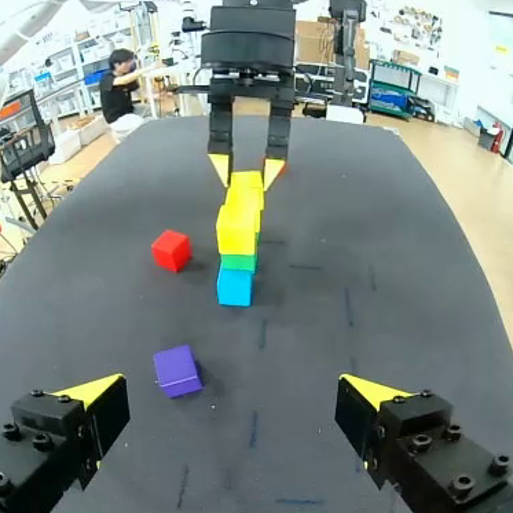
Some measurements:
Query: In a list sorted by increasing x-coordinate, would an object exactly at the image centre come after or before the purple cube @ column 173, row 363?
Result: After.
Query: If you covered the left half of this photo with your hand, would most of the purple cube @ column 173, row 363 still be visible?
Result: No.
